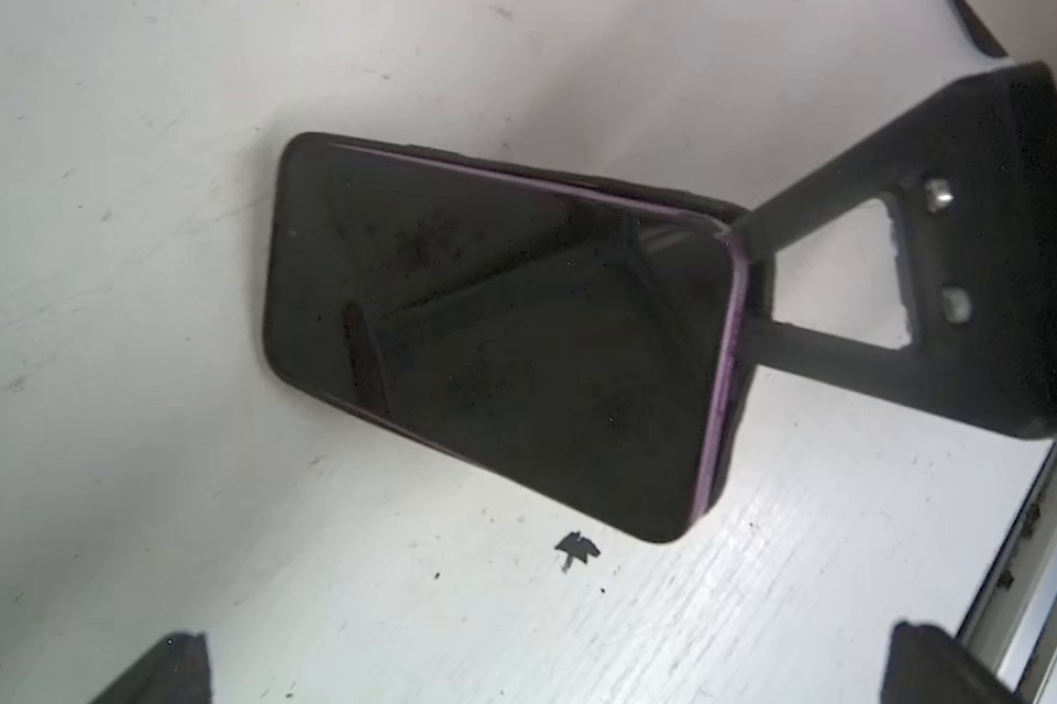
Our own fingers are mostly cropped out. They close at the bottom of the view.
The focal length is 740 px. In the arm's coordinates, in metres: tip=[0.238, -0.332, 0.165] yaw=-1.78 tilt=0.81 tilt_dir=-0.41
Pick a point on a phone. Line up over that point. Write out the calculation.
Phone: pixel (509, 309)
Spot straight below the gripper: (456, 580)
Gap right in the picture ~ 0.005 m
Gap up in the picture ~ 0.064 m
Picture right, in the arm's axes = (cos(yaw), sin(yaw)) = (cos(-1.78), sin(-1.78)) = (-0.208, -0.978)
Picture up, in the arm's axes = (-sin(yaw), cos(yaw)) = (0.978, -0.208)
Move = gap right * picture right + gap up * picture up = 0.005 * (-0.208, -0.978) + 0.064 * (0.978, -0.208) = (0.062, -0.018) m
New position = tip + move = (0.238, -0.332) + (0.062, -0.018) = (0.300, -0.350) m
Length of the move = sqrt(0.062**2 + (-0.018)**2) = 0.065 m
Lined up already (within 0.02 m)? 0.065 >= 0.02, so no
